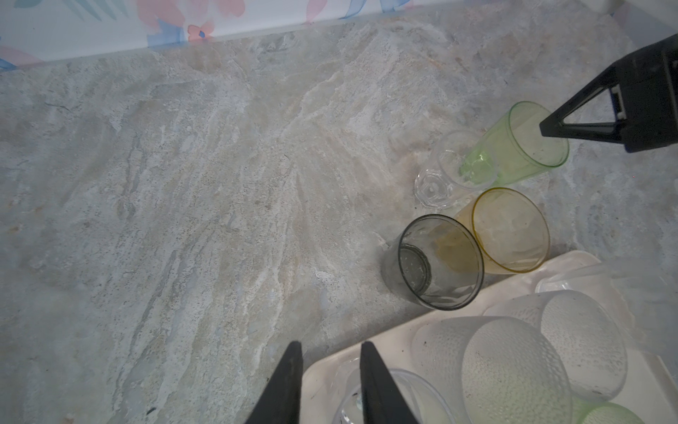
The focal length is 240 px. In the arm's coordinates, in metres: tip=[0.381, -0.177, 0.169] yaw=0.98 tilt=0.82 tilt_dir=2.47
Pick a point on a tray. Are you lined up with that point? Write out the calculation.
Tray: at (321, 405)
Spot straight below the gripper: (318, 327)
Error right in the picture ~ 0.004 m
Error up in the picture ~ -0.063 m
Picture right, in the arm's axes = (cos(yaw), sin(yaw)) = (cos(0.98), sin(0.98)) = (0.557, 0.830)
Picture up, in the arm's axes = (-sin(yaw), cos(yaw)) = (-0.830, 0.557)
Move = error right * picture right + error up * picture up = 0.004 * (0.557, 0.830) + (-0.063) * (-0.830, 0.557) = (0.055, -0.032) m
Goal = tip + move = (0.381, -0.177) + (0.055, -0.032) = (0.436, -0.209) m
Distance to move = sqrt(0.055**2 + (-0.032)**2) = 0.064 m
Lined up (within 0.02 m)? 0.064 >= 0.02, so no
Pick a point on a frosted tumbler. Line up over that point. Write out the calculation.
Frosted tumbler: at (488, 361)
Spot straight below the gripper: (318, 327)
Error right in the picture ~ 0.107 m
Error up in the picture ~ -0.015 m
Picture right, in the arm's axes = (cos(yaw), sin(yaw)) = (cos(0.98), sin(0.98)) = (0.557, 0.830)
Picture up, in the arm's axes = (-sin(yaw), cos(yaw)) = (-0.830, 0.557)
Move = error right * picture right + error up * picture up = 0.107 * (0.557, 0.830) + (-0.015) * (-0.830, 0.557) = (0.072, 0.080) m
Goal = tip + move = (0.381, -0.177) + (0.072, 0.080) = (0.453, -0.097) m
Distance to move = sqrt(0.072**2 + 0.080**2) = 0.108 m
Lined up already (within 0.02 m)? 0.108 >= 0.02, so no
